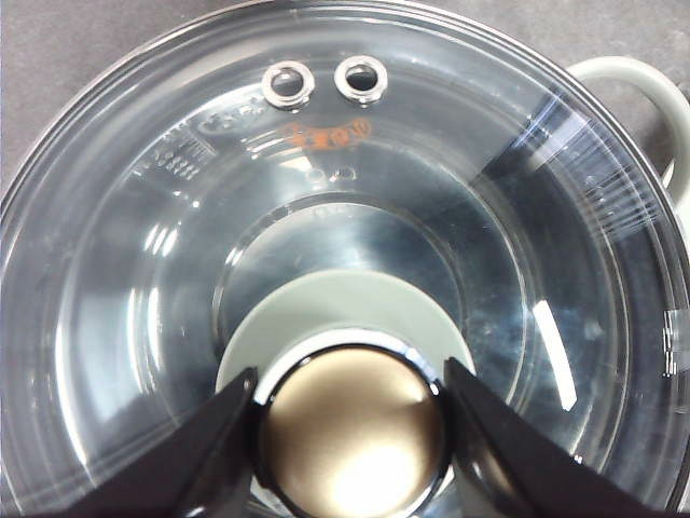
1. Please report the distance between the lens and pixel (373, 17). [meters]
about 0.153 m
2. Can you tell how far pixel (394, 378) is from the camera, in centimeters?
about 10.5 cm
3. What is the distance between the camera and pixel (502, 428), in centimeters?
about 9.1 cm
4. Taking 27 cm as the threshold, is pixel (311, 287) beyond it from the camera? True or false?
false
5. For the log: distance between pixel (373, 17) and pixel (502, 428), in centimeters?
about 12.5 cm
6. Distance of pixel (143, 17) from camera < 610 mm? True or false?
true
